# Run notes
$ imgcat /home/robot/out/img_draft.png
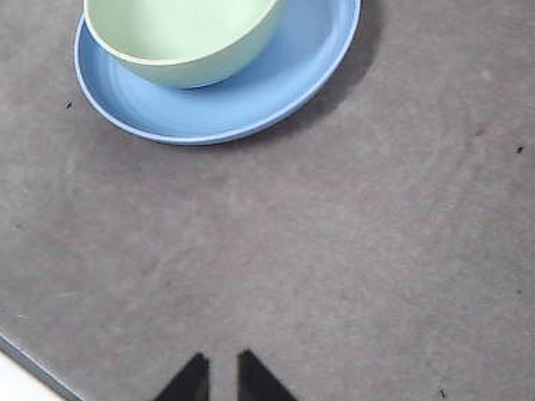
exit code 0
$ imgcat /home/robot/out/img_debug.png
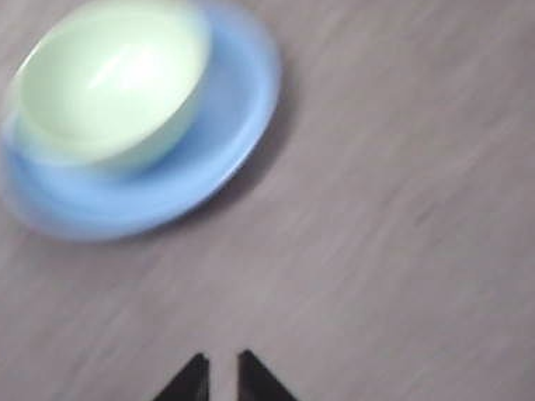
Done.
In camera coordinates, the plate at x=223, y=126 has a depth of 17.7 in.
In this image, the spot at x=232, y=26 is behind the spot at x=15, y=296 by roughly 3.0 in.
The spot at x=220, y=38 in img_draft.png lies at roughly 17.6 in from the camera.
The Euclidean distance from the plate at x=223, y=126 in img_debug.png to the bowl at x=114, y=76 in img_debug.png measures 3.9 in.
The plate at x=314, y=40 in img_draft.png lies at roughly 17.1 in from the camera.
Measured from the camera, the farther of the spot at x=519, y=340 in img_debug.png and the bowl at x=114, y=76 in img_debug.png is the bowl at x=114, y=76 in img_debug.png.
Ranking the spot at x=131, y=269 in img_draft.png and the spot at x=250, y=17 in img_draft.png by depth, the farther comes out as the spot at x=250, y=17 in img_draft.png.
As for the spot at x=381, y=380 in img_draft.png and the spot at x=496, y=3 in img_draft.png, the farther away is the spot at x=496, y=3 in img_draft.png.
